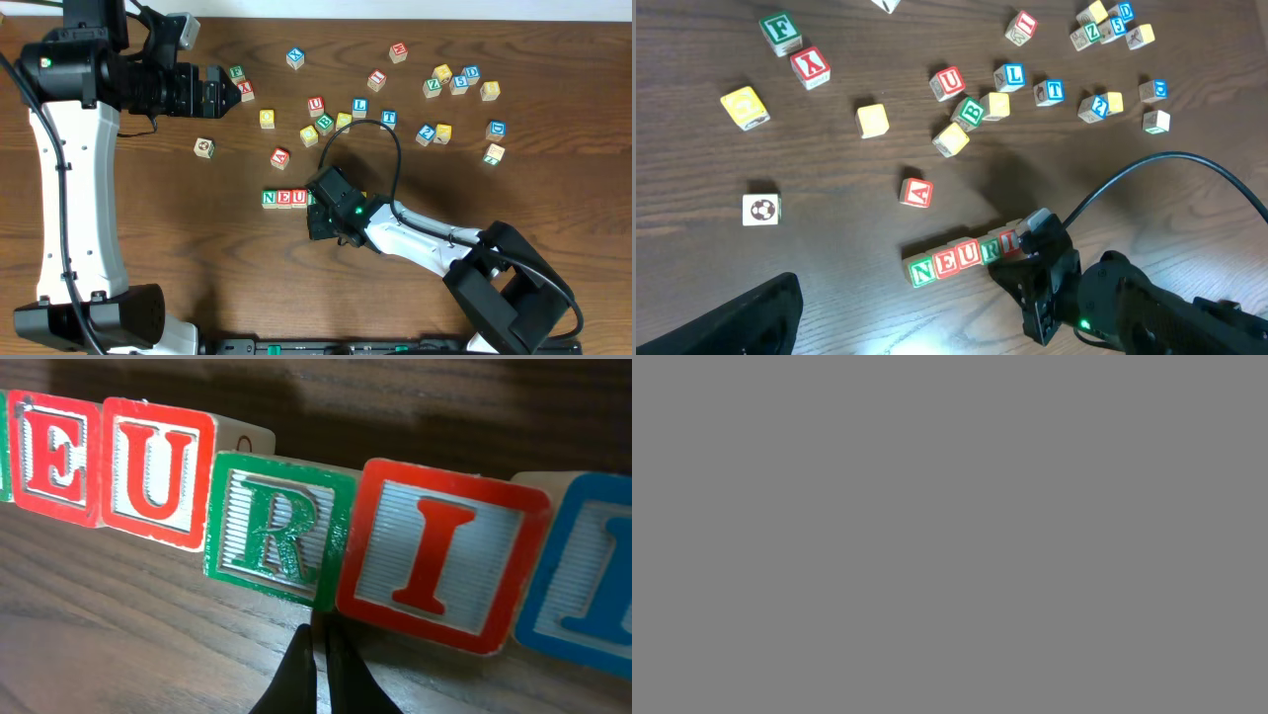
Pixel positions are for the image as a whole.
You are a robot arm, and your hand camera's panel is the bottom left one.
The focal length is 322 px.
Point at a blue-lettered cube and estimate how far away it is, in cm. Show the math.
Pixel: (593, 596)
Endpoints: (572, 477), (572, 660)
Size in the image = 660 − 477 = 183 px
Physical size ≈ 3.0 cm
Distance from the camera = focal length × physical size / size in the image = 322 × 3.0 / 183 = 5.3 cm
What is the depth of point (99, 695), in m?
0.14
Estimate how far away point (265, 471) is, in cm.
6.3
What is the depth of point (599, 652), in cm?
5.1
